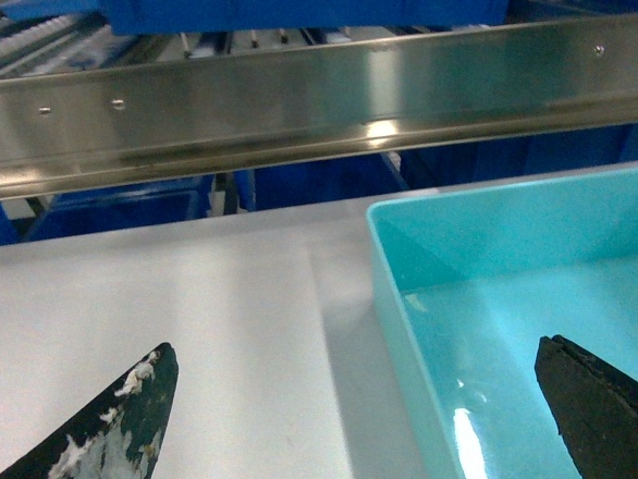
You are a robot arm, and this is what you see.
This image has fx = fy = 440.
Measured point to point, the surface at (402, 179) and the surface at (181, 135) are 0.749m apart.
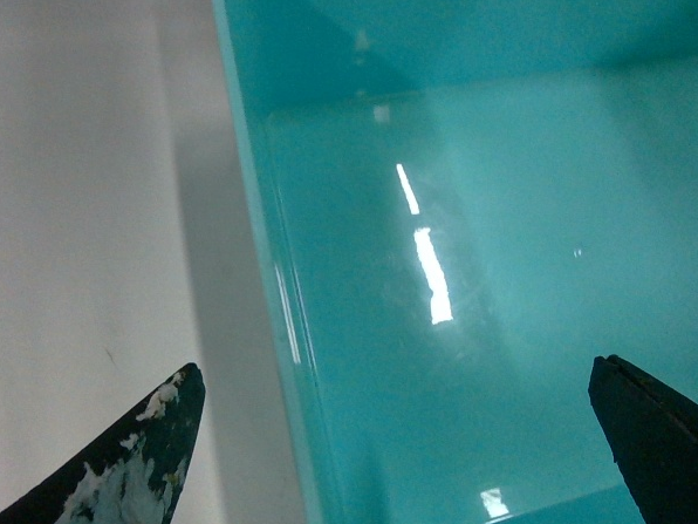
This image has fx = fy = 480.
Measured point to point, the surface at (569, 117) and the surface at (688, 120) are 0.077m apart.
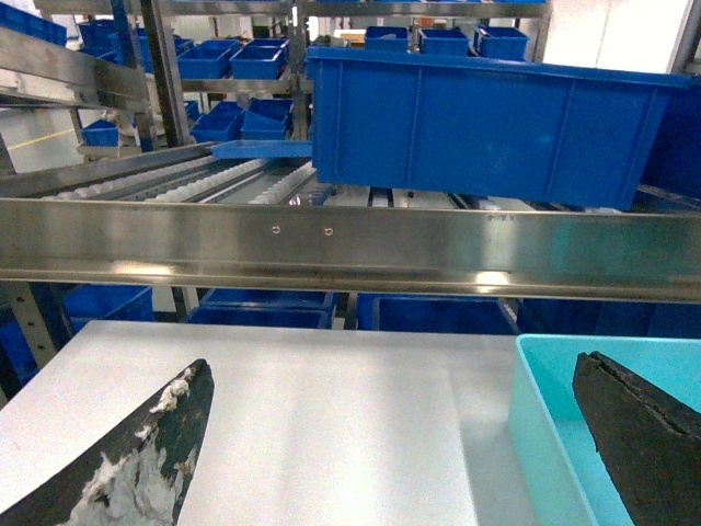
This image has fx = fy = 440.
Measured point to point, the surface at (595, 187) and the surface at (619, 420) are 0.616m apart.
